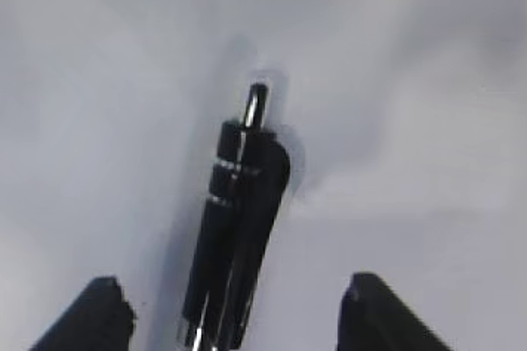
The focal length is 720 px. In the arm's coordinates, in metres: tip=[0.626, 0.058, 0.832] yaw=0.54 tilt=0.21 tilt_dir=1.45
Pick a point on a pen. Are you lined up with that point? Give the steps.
Pen: pixel (222, 307)
Going straight down, the gripper lands at: (207, 224)
Gap right in the picture ≈ 0.003 m
Gap up in the picture ≈ -0.018 m
Picture right, in the arm's axes = (cos(yaw), sin(yaw)) = (cos(0.54), sin(0.54)) = (0.858, 0.514)
Picture up, in the arm's axes = (-sin(yaw), cos(yaw)) = (-0.514, 0.858)
Move = gap right · picture right + gap up · picture up = 0.003 · (0.858, 0.514) + (-0.018) · (-0.514, 0.858) = (0.012, -0.014) m
Goal = tip + move = (0.626, 0.058) + (0.012, -0.014) = (0.638, 0.044) m
Length of the move = √(0.012² + (-0.014)²) = 0.018 m
Lined up (within 0.02 m)? 0.018 < 0.02, so yes
